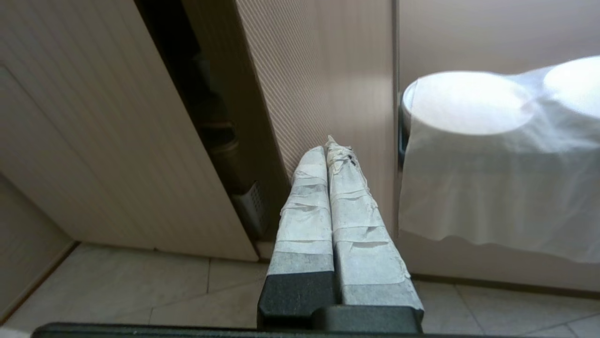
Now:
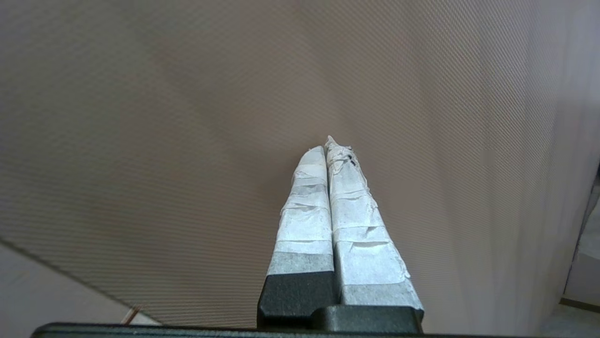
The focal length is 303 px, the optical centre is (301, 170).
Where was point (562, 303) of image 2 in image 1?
hidden
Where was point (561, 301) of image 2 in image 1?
hidden
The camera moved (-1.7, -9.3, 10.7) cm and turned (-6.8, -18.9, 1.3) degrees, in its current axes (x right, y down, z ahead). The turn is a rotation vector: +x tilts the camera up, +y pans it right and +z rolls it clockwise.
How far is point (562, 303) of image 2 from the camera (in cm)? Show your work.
Same point in image 1: hidden, so can't triangulate
Depth by eye ≈ 65.9 cm
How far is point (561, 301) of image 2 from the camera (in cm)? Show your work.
Same point in image 1: hidden, so can't triangulate
Depth by eye ≈ 65.1 cm
